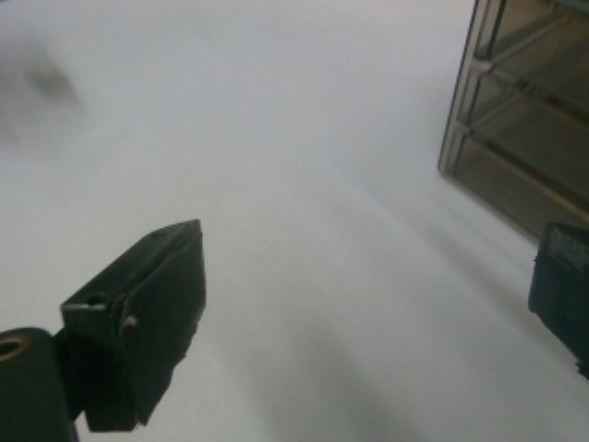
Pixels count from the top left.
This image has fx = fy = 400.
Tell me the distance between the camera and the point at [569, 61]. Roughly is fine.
13 centimeters.
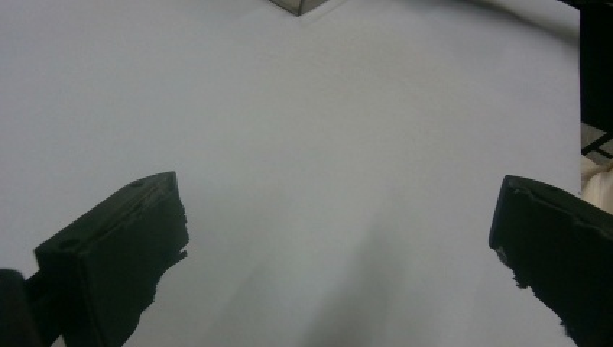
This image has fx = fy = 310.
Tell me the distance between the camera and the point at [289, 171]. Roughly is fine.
17 centimeters.
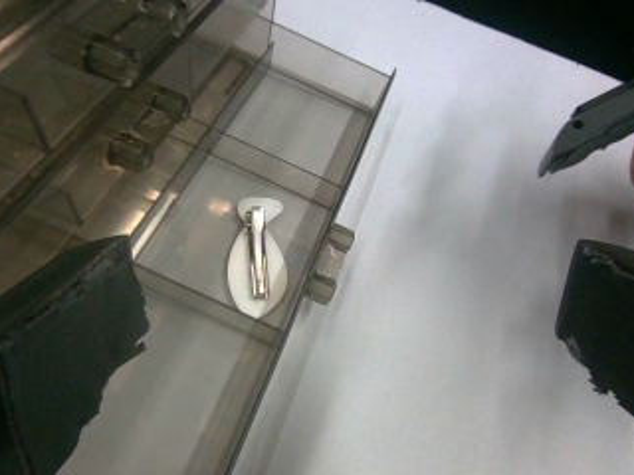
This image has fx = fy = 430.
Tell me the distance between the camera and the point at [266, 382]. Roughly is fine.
15 centimeters.
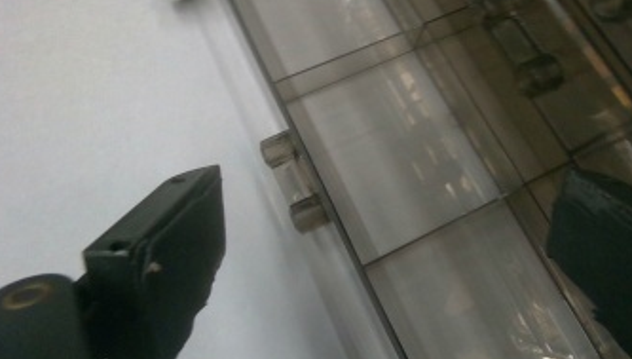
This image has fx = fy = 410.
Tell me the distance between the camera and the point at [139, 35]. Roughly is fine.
18 centimeters.
